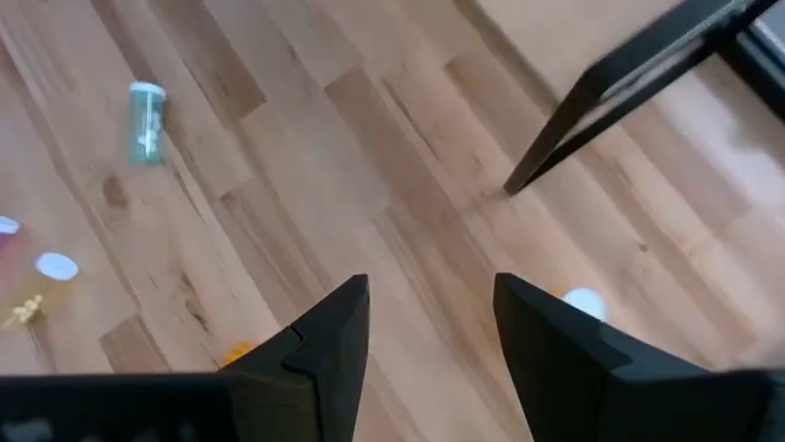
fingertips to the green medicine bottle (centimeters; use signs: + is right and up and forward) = (-22.0, 4.0, 24.7)
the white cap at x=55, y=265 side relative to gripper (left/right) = left
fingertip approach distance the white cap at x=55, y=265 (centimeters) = 19.0
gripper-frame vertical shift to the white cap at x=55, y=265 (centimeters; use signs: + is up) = -9.0
